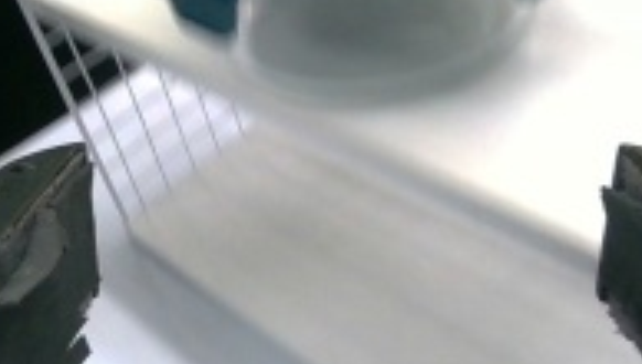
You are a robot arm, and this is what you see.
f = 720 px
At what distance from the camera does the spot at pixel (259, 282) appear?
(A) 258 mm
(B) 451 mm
B
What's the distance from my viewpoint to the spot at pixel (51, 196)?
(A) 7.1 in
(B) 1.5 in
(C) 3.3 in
C
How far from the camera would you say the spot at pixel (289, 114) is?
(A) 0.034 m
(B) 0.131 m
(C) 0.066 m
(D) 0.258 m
D
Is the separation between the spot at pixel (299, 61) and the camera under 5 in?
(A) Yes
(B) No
B
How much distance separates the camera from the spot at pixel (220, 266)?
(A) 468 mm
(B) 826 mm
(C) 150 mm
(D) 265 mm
A
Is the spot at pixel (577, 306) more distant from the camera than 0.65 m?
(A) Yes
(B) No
B
